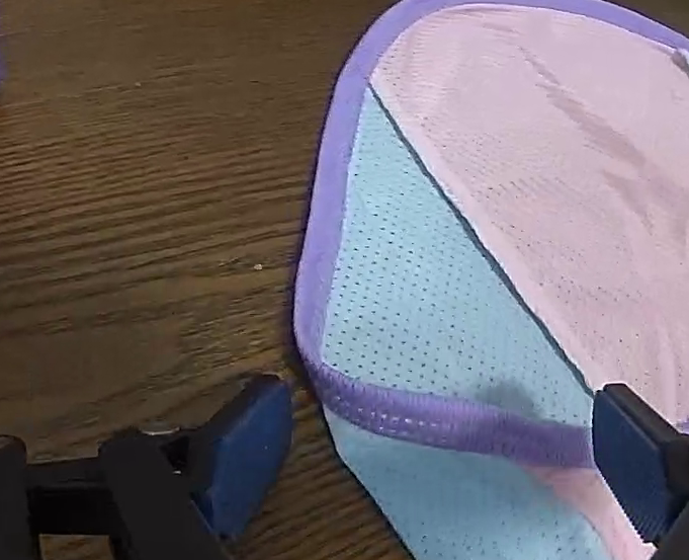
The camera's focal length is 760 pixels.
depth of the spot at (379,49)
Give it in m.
0.258
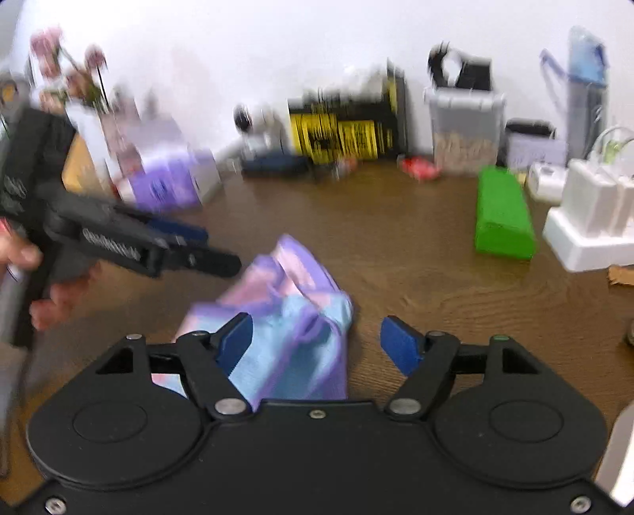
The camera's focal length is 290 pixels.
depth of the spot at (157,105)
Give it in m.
0.720
